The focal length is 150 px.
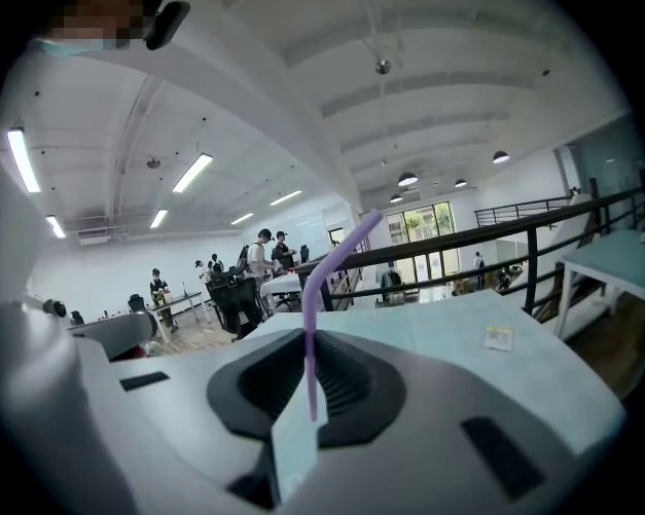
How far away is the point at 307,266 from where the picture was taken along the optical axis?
1012mm

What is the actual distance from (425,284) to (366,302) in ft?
5.950

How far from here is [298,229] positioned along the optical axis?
5.598 metres

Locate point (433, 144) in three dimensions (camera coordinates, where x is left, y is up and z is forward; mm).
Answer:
(-3693, 3692, 3846)

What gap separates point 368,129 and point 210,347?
5748 millimetres

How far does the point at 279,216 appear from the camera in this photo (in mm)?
5664

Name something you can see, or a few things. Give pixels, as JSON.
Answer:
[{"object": "straw", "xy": [309, 313]}]

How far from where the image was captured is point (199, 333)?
2595 mm

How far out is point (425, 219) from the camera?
18.098 ft

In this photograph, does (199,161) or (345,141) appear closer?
(199,161)

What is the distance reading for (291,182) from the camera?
201.13 inches

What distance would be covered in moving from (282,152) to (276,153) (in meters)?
0.161

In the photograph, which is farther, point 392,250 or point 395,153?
point 395,153

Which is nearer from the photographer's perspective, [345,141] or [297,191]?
[345,141]

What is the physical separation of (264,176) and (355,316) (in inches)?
194.70

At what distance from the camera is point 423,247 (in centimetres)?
76.7

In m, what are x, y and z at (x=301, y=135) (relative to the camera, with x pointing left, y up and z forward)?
(0.189, 1.187, 1.269)

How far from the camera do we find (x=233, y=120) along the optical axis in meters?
1.932
